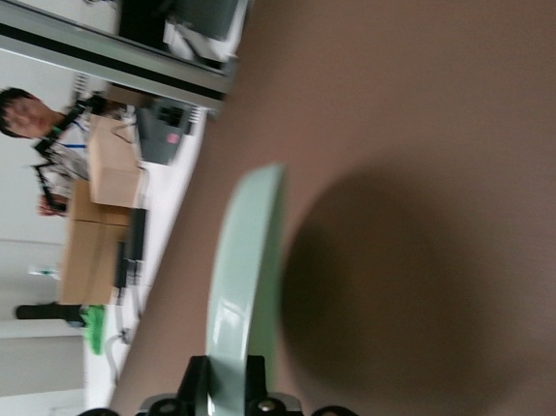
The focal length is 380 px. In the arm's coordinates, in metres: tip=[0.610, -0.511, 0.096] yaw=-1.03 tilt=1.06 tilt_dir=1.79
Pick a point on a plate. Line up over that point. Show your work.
Plate: pixel (244, 291)
Spot straight below the gripper: (382, 358)
Gap right in the picture ≈ 0.015 m (as if seen from straight overhead; perspective puts the point's pixel left of the landing spot)
Gap up in the picture ≈ 0.037 m
Picture right, in the arm's axes = (cos(yaw), sin(yaw)) = (cos(-1.03), sin(-1.03)) = (0.515, -0.857)
Picture up, in the arm's axes = (-sin(yaw), cos(yaw)) = (0.857, 0.515)
Move = gap right × picture right + gap up × picture up = 0.015 × (0.515, -0.857) + 0.037 × (0.857, 0.515) = (0.039, 0.006) m
New position = tip + move = (0.610, -0.511) + (0.039, 0.006) = (0.649, -0.505) m
Length of the move = √(0.039² + 0.006²) = 0.039 m
Lined up before moving (within 0.02 m)? 0.039 ≥ 0.02, so no
